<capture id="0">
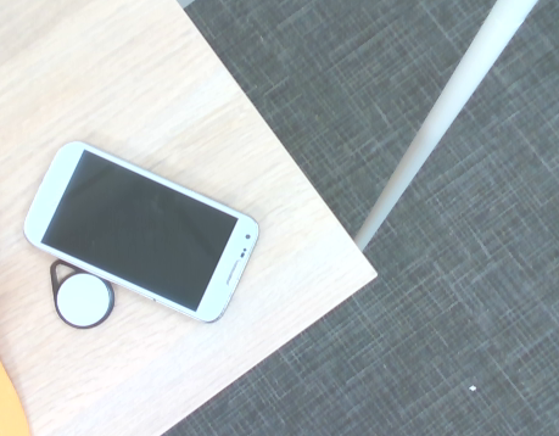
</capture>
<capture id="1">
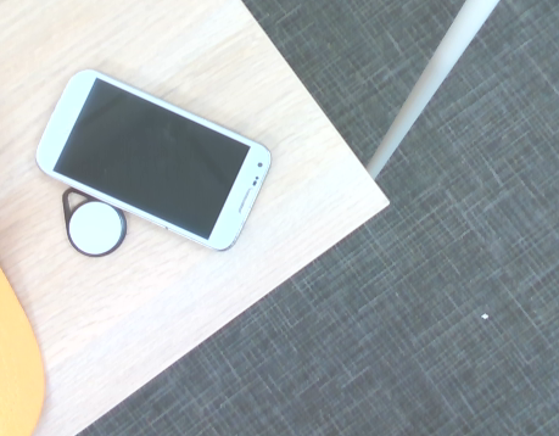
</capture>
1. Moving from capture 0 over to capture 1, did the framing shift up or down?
down
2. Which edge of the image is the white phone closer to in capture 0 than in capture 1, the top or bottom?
bottom
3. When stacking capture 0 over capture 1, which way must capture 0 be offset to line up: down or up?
up
